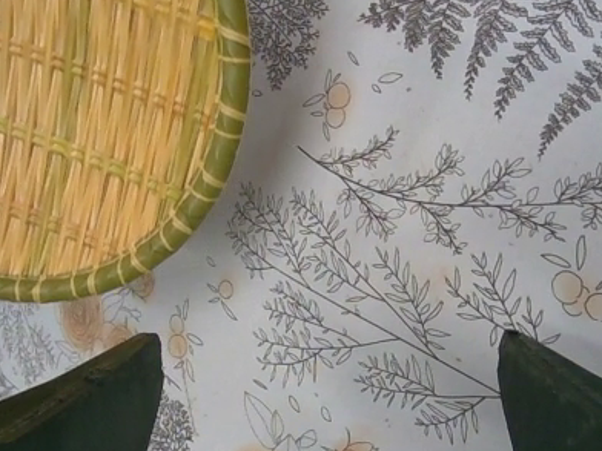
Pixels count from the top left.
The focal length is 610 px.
<question>From where this photo was taken, how far away is point 106,364?
1: 11.8 centimetres
2: 8.0 centimetres</question>
<answer>1</answer>
<question>From where this photo was taken, how far away is point 3,5?
1: 13.0 centimetres
2: 20.4 centimetres</question>
<answer>2</answer>
<question>From where this photo was taken, how far away is point 88,3?
1: 12.1 centimetres
2: 19.3 centimetres
3: 30.9 centimetres
4: 7.6 centimetres</question>
<answer>2</answer>
